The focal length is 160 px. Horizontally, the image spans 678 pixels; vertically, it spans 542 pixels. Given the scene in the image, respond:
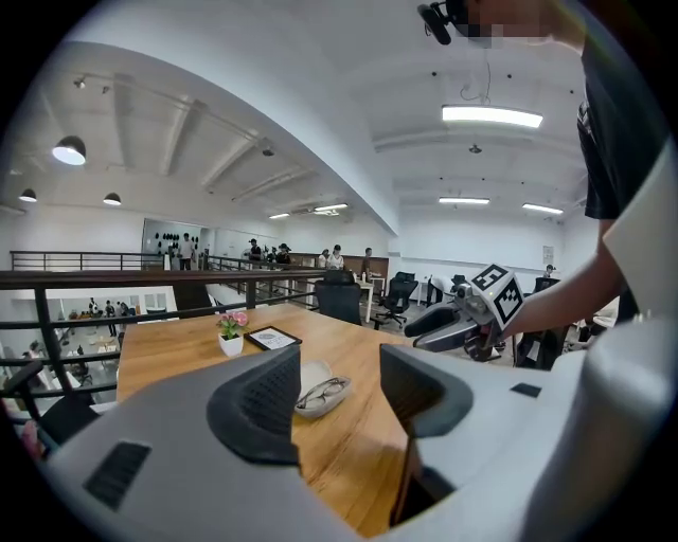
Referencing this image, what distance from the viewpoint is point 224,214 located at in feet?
16.238

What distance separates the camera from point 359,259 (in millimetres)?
5229

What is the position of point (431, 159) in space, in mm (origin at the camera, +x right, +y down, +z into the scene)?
(1911, -2313, 2684)

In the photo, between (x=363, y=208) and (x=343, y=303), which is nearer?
(x=343, y=303)

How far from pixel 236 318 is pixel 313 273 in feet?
3.781

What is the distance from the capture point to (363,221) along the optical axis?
515.2 centimetres

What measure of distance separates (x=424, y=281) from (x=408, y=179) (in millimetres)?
2964

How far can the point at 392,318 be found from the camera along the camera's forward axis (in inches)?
118.58

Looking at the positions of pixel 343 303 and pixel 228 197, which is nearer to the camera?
pixel 343 303

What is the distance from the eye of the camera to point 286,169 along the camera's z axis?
3.627 metres

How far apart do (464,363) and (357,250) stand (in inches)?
206.92

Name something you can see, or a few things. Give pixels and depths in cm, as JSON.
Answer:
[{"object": "case", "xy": [313, 382], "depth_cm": 36.5}]

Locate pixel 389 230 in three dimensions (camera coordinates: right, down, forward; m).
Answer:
(1.309, -1.055, 4.089)

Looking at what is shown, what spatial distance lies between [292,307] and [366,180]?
7.545ft

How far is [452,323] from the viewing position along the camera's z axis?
21.2 centimetres

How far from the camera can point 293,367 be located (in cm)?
8.6

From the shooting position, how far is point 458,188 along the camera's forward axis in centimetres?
347.5

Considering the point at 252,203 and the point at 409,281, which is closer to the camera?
the point at 409,281
